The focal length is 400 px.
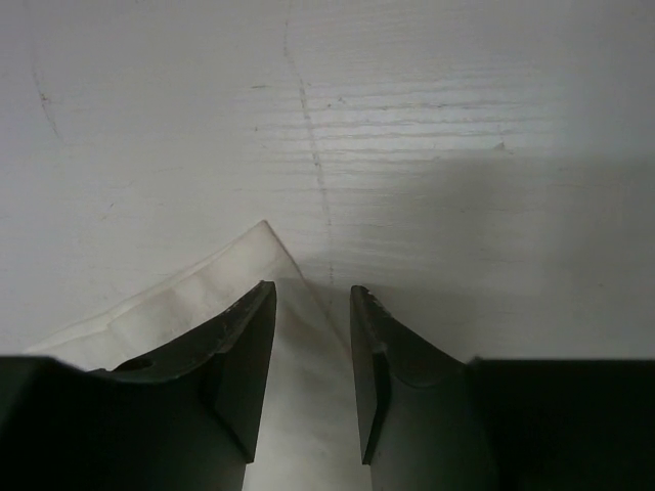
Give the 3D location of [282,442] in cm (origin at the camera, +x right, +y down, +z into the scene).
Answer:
(-1.9, 8.2, 17.1)

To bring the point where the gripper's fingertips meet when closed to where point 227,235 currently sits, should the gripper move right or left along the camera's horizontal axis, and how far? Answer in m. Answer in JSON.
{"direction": "left", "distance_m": 0.034}

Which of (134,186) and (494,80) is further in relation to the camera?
(134,186)

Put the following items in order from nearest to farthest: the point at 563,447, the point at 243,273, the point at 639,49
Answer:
the point at 563,447 < the point at 639,49 < the point at 243,273

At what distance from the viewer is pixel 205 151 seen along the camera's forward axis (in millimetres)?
156

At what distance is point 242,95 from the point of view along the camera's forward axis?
0.483 ft

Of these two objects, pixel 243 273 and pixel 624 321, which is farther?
pixel 243 273

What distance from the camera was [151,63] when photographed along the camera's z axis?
0.509 feet

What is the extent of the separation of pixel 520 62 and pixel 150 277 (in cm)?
16.1

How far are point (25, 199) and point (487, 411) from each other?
0.723 ft

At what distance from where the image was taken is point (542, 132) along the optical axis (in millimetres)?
122

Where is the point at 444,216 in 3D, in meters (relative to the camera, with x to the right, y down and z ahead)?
(0.039, -0.012, 0.135)

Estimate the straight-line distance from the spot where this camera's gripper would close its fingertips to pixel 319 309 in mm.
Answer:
8

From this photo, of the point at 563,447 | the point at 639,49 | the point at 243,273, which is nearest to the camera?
the point at 563,447

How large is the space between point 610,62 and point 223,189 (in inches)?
5.23

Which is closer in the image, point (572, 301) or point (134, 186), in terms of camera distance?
point (572, 301)

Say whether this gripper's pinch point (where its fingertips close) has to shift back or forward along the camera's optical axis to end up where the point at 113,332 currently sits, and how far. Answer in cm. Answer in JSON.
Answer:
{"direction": "forward", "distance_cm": 3.7}

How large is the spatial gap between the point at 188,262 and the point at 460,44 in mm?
129

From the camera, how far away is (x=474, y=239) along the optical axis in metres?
0.13

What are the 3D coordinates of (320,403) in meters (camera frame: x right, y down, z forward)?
(-0.003, 0.062, 0.162)

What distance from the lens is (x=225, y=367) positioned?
0.276 feet

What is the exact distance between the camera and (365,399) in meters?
0.10

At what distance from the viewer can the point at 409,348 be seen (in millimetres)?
88

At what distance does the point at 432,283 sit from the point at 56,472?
0.12m

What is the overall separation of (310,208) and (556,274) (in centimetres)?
8.6

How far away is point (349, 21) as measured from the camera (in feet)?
0.43

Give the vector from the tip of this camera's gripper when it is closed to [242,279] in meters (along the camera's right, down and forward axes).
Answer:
(-0.028, -0.005, 0.012)
